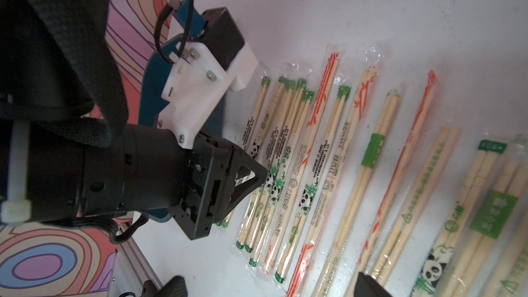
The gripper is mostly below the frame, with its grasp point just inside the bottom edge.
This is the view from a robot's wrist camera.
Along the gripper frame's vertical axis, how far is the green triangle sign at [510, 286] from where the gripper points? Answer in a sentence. Move the gripper 2.6 centimetres down.
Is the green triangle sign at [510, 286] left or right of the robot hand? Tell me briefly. The green triangle sign at [510, 286]? right.
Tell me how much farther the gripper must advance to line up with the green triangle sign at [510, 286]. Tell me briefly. About 2.0 centimetres along the axis.
